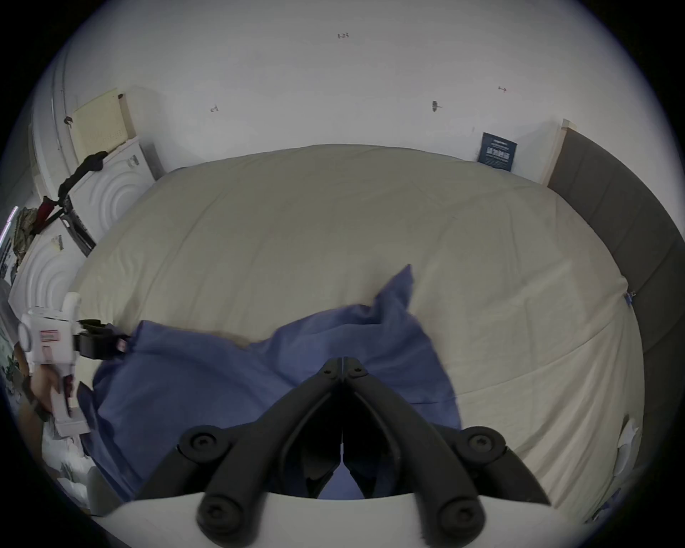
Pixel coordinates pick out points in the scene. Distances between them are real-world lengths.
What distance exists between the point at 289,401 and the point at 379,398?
0.115ft

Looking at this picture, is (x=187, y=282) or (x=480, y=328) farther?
(x=187, y=282)

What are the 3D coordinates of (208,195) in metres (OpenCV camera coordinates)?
(-0.389, -0.231, 0.478)

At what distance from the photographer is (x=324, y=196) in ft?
1.32

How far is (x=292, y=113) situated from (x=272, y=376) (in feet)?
2.97

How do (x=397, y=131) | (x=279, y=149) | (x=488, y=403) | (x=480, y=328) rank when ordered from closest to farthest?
(x=488, y=403), (x=480, y=328), (x=397, y=131), (x=279, y=149)

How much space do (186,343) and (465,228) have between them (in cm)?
47.0

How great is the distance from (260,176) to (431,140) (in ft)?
2.16

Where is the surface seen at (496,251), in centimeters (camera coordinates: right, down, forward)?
(26.1, -3.9, 27.9)

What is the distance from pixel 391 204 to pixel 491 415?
0.37m

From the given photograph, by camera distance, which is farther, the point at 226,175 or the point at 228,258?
the point at 226,175

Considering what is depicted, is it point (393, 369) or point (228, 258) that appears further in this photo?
point (228, 258)

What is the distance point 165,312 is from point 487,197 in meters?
0.70

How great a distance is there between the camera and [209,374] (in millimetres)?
185

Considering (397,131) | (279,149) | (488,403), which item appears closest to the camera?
(488,403)

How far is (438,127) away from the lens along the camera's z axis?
0.60m

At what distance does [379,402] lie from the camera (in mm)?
67

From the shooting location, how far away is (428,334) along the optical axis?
210mm

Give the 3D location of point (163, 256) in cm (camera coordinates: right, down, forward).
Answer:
(-38.2, -3.8, 32.1)

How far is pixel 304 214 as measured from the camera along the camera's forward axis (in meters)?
0.36

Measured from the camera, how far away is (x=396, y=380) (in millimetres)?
181

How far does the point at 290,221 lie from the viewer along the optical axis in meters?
0.35

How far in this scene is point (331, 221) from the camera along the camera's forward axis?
344mm
